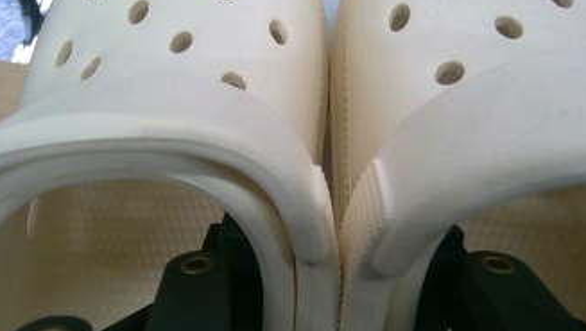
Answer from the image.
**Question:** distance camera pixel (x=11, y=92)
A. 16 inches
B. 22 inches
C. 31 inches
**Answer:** A. 16 inches

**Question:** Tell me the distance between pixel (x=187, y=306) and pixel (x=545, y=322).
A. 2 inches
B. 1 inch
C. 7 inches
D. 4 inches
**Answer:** A. 2 inches

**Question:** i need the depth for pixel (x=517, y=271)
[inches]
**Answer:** 3 inches

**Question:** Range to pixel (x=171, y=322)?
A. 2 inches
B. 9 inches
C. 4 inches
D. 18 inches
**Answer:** A. 2 inches

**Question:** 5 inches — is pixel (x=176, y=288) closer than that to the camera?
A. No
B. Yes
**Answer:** B. Yes

